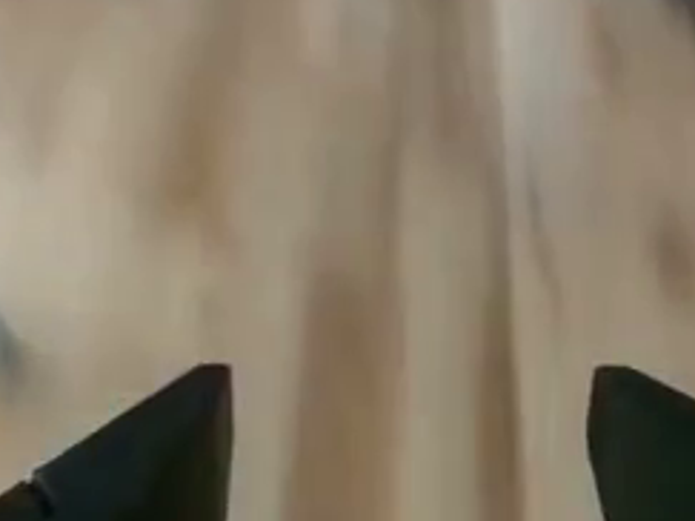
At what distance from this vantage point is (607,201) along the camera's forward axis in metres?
0.402

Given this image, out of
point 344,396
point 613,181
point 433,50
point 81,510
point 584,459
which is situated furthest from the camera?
point 433,50

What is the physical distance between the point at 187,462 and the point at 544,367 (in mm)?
293

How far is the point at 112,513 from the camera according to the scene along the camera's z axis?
69 millimetres

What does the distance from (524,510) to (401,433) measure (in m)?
0.054

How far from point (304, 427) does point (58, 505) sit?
0.297 meters

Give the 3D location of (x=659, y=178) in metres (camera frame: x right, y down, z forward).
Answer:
(0.136, -0.036, 0.404)

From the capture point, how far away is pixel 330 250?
41.2 cm

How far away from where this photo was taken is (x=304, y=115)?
18.18 inches

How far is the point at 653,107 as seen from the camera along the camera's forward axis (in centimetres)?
42.9

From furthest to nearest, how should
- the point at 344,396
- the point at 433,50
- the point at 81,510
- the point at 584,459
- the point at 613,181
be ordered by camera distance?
the point at 433,50 > the point at 613,181 > the point at 344,396 > the point at 584,459 > the point at 81,510

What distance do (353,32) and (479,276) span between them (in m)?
0.171

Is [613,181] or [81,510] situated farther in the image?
[613,181]

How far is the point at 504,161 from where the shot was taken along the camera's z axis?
0.424 m

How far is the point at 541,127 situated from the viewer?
0.433 m

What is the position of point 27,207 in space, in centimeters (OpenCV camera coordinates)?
(-15.8, -2.6, 45.7)

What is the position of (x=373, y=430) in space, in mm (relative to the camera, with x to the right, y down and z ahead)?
(10, 66, 359)

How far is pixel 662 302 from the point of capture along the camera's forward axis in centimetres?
37.0

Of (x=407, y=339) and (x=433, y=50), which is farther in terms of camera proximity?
(x=433, y=50)

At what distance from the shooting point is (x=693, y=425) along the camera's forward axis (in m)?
0.087

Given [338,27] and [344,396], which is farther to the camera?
[338,27]

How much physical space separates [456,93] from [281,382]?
0.564 feet

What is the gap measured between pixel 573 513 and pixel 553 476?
15 millimetres
